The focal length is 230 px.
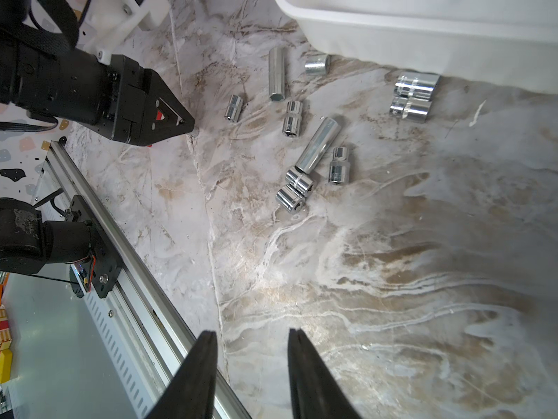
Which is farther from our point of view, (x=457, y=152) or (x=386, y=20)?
(x=457, y=152)

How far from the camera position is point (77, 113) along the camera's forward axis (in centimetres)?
17.7

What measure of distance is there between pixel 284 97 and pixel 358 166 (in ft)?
0.34

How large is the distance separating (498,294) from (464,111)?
11.9 cm

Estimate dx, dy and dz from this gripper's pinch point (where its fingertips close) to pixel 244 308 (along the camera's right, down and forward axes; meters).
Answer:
(-0.027, 0.047, 0.150)

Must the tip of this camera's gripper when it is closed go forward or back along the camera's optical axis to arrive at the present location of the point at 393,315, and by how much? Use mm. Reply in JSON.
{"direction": "forward", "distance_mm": 96}

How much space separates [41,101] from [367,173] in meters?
0.26

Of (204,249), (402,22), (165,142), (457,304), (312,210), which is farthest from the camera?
(165,142)

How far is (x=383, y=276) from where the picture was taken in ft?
0.65

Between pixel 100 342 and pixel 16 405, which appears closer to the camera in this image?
pixel 100 342

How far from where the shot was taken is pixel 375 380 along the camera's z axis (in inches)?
7.55

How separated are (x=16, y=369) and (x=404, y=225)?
827 millimetres

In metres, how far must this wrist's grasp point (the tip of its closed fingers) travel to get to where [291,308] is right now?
0.14

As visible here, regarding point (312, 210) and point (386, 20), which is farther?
point (312, 210)

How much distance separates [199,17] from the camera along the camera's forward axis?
0.32m

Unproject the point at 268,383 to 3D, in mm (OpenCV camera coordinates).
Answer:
(-11, 156, 227)

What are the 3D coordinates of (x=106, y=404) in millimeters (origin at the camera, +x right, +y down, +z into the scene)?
(-258, 271, 325)

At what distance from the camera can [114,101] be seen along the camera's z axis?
0.598ft

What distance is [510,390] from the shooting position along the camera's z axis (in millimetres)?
163

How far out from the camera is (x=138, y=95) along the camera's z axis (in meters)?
0.19

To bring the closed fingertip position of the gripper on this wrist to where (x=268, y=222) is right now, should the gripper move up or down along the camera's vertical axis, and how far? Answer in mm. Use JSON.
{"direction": "up", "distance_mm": 37}

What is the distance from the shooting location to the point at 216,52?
0.30 m

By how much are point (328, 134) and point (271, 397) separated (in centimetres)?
23.4

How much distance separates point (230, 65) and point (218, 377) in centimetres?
33.9

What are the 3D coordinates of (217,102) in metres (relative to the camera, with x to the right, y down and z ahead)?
(-0.079, -0.126, 0.290)

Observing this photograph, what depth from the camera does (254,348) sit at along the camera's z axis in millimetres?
236

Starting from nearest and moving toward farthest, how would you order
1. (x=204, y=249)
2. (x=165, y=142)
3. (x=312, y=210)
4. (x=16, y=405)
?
1. (x=312, y=210)
2. (x=204, y=249)
3. (x=165, y=142)
4. (x=16, y=405)
